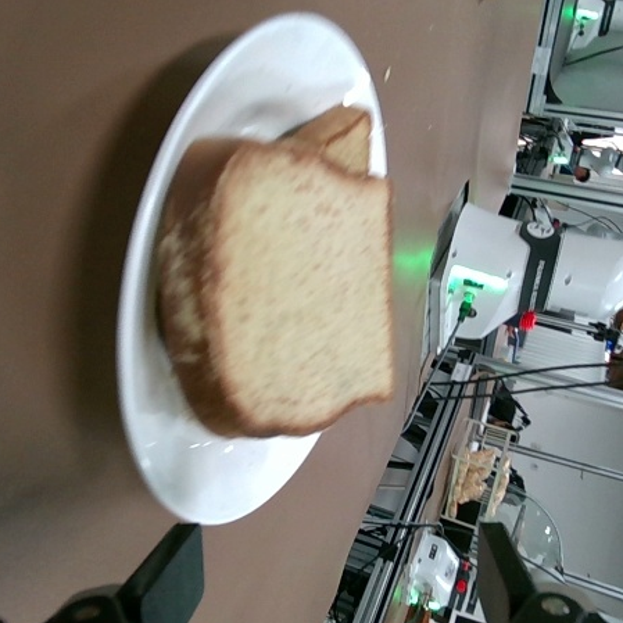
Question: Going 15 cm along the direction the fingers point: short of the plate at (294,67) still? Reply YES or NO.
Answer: NO

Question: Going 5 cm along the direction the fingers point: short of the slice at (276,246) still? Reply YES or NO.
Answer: NO

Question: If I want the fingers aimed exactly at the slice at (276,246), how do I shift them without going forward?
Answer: left by 2.3 cm, up by 9.1 cm

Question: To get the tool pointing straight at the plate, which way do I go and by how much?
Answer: left by 2.2 cm, up by 16.5 cm

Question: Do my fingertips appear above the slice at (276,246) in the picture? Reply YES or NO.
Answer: NO

